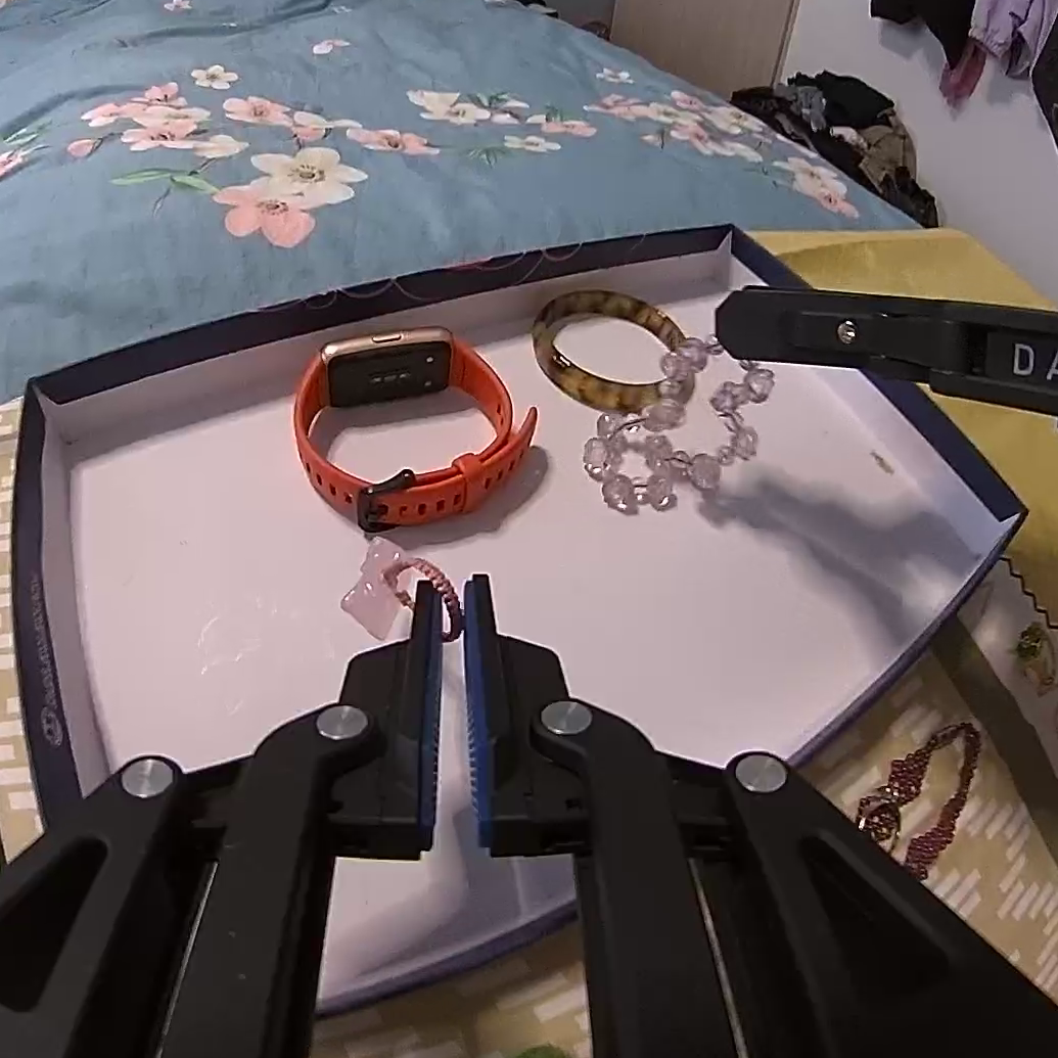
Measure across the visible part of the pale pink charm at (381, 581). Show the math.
Physical size ≈ 2.4 cm
Endpoints: (361, 625), (398, 547)
Apparent size = √((398 - 361)² + (625 - 547)²) = 86 px
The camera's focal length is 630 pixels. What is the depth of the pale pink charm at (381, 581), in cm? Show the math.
Distance = focal length × physical size / apparent size = 630 × 2.4 / 86 = 17.6 cm
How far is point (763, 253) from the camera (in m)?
0.25
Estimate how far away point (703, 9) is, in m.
1.70
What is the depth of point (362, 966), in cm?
9.9
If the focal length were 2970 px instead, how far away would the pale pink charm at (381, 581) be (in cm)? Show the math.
Distance = focal length × physical size / apparent size = 2970 × 2.4 / 86 = 82.9 cm
